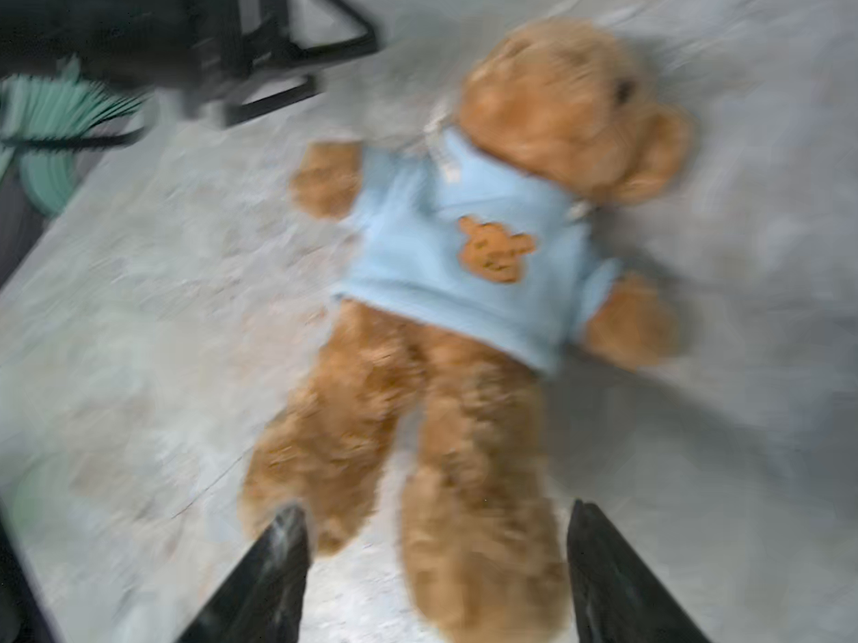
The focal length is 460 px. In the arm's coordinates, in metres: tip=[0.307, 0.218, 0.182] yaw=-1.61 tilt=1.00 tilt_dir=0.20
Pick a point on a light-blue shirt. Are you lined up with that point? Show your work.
Light-blue shirt: at (463, 260)
Going straight down, the gripper lands at: (508, 529)
Gap right in the picture: about -0.016 m
Gap up in the picture: about 0.108 m
Picture right, in the arm's axes = (cos(yaw), sin(yaw)) = (cos(-1.61), sin(-1.61)) = (-0.039, -0.999)
Picture up, in the arm's axes = (-sin(yaw), cos(yaw)) = (0.999, -0.039)
Move = gap right * picture right + gap up * picture up = -0.016 * (-0.039, -0.999) + 0.108 * (0.999, -0.039) = (0.109, 0.012) m
Target = tip + move = (0.307, 0.218) + (0.109, 0.012) = (0.416, 0.230) m
Length of the move = sqrt(0.109^2 + 0.012^2) = 0.110 m
Lined up (within 0.02 m)? 0.110 >= 0.02, so no
